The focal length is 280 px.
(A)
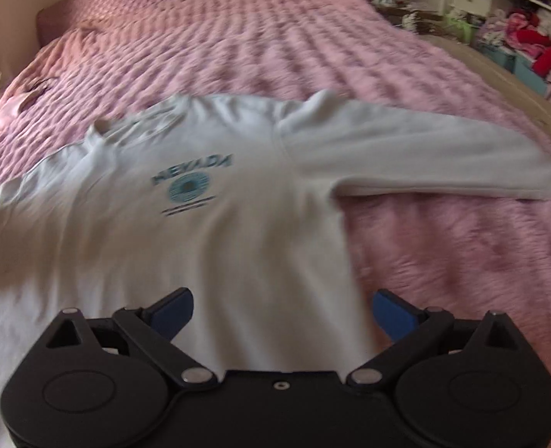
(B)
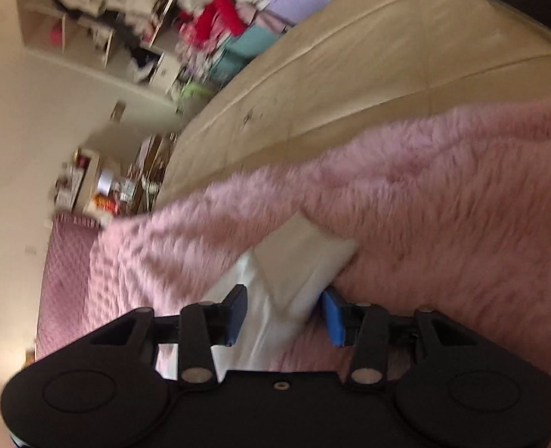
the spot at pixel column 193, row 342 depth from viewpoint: 3 inches
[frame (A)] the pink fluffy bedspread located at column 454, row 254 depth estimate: 8 inches
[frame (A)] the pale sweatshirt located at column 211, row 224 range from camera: 10 inches
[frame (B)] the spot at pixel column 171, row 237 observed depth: 16 inches
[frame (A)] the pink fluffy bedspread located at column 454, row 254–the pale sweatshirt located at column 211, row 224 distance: 8 inches
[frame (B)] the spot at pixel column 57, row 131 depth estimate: 69 inches
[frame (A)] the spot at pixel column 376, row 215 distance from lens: 9 inches
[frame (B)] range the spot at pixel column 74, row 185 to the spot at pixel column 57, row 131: 22 inches
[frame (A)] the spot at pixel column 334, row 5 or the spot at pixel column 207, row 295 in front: The spot at pixel column 207, row 295
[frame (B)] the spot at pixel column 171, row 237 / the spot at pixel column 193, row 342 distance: 14 inches
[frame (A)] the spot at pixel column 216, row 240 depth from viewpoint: 9 inches
